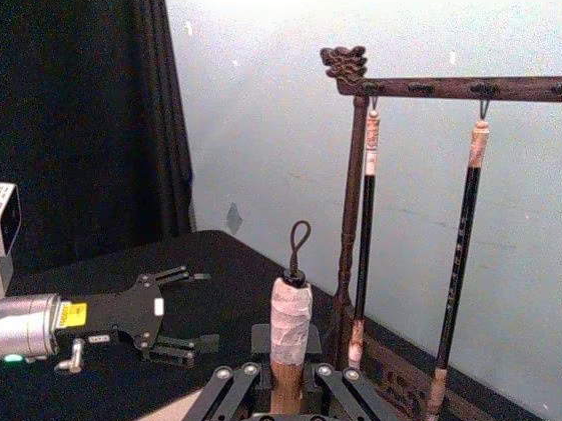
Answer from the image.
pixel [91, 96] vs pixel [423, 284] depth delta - 0.329 meters
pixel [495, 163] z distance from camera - 0.404 meters
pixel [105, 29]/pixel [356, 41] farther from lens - Pixel [105, 29]
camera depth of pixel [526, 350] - 0.421 meters
